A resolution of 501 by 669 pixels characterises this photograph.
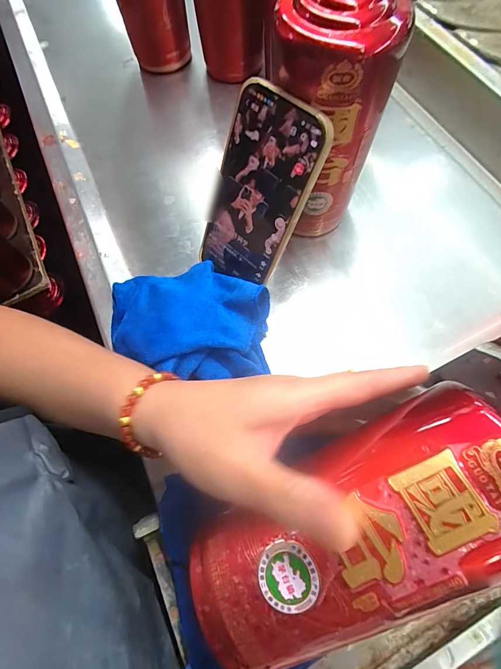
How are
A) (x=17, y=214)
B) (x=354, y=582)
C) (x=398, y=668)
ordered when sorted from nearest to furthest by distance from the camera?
(x=354, y=582) → (x=398, y=668) → (x=17, y=214)

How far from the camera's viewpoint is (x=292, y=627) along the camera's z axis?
0.14 metres

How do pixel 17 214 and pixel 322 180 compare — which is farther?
pixel 17 214

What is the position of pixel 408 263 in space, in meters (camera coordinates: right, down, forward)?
(0.153, -0.069, 0.320)

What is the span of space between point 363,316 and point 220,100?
0.32 meters

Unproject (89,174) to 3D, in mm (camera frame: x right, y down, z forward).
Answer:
(-186, -185, 383)

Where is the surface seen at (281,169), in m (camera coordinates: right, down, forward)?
(0.022, -0.115, 0.232)

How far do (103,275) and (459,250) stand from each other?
35.7 cm

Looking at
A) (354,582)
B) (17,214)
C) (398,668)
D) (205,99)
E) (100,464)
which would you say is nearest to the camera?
(354,582)

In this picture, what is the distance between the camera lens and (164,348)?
0.25 m

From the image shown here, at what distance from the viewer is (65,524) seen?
7.21 inches

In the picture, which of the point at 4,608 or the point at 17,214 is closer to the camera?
the point at 4,608

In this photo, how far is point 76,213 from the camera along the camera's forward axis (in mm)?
357

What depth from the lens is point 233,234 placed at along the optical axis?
0.28 metres

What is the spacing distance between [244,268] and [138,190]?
17.9 centimetres

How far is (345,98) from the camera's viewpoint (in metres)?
0.20

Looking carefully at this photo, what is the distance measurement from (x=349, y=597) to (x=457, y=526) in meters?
0.05

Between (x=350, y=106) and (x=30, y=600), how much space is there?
0.31m

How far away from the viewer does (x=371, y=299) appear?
30.9cm

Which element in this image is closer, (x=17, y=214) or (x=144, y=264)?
(x=144, y=264)

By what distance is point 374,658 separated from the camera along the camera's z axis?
0.22 meters

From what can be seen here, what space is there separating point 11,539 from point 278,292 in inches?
10.14

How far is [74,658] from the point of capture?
0.16m
